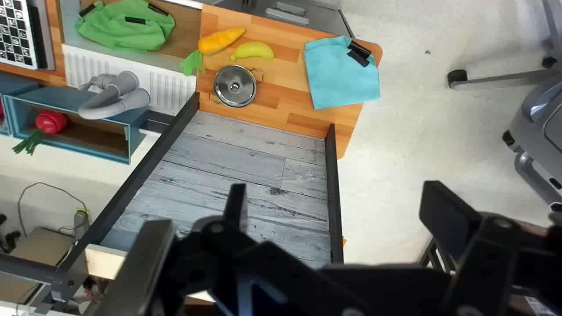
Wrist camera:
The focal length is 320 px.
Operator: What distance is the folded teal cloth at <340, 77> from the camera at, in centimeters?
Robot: about 70.8 cm
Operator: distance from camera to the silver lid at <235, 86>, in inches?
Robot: about 29.5 in
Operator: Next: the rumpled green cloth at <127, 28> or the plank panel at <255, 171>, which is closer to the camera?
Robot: the plank panel
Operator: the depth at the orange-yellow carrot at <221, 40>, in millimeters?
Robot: about 686 mm
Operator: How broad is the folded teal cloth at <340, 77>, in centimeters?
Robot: about 14.5 cm
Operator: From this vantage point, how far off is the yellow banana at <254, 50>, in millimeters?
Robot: about 700 mm
